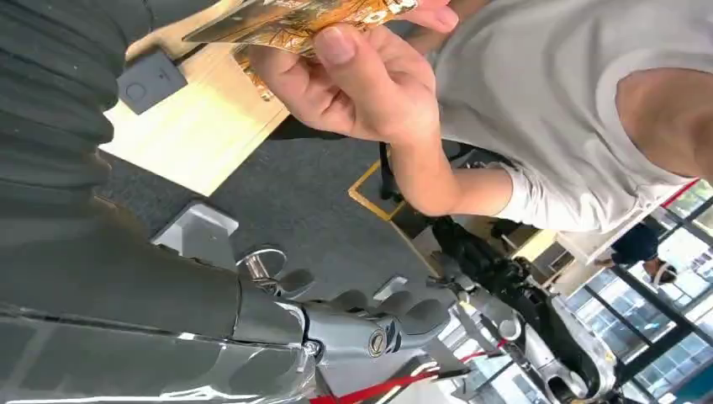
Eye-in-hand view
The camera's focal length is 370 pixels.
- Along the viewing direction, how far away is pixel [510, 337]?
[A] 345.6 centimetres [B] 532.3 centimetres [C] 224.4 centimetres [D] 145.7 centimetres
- D
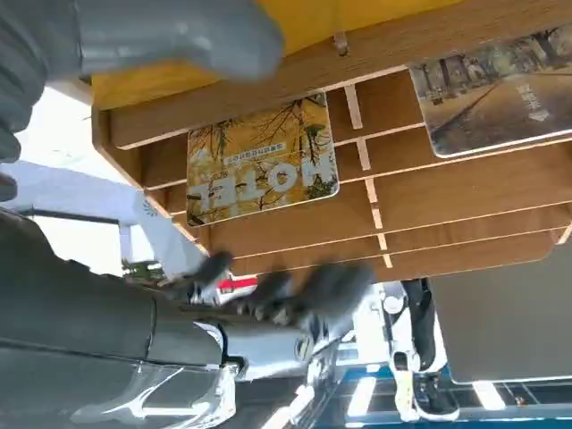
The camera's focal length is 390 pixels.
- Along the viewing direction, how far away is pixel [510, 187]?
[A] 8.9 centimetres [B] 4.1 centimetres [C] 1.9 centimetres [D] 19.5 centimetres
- D
